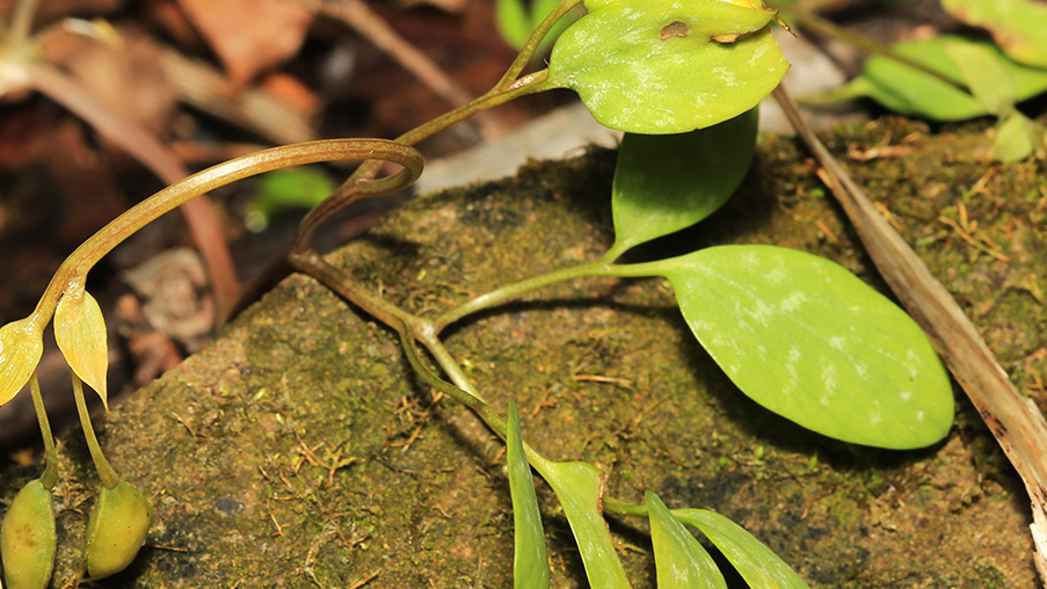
depth of the green seed pod seen at (28, 547) ... 8.5 cm.
spatial distance the curved stem seen at (220, 180) to the green seed pod seen at (28, 547) ... 2.6 cm.
the green leaf seen at (815, 343) distance from viewpoint ... 9.0 cm.
camera depth of the curved stem seen at (220, 180) ... 8.3 cm.
